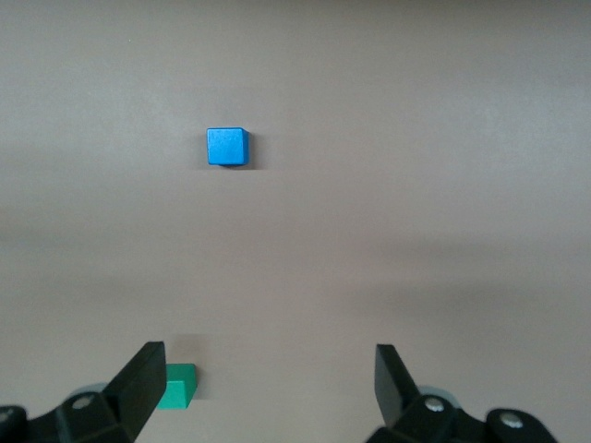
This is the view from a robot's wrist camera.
Would you say the blue block at (226, 142) is less than 7 inches from the gripper's fingertips?
Options: Yes | No
No
